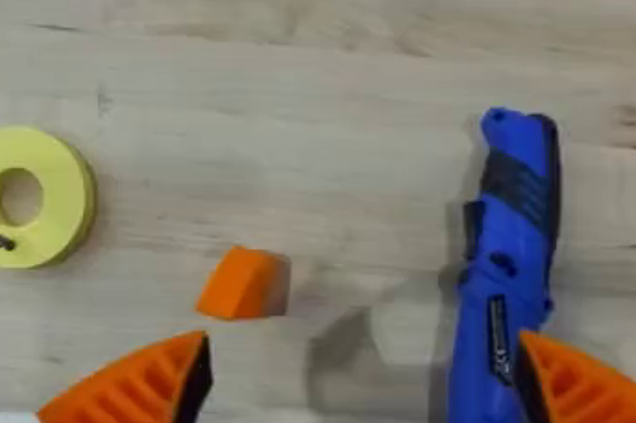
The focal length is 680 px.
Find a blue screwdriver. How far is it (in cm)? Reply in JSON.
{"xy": [513, 213], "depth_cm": 37.4}
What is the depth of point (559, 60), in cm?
40.8
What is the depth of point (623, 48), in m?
0.41
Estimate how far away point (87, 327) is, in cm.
42.7
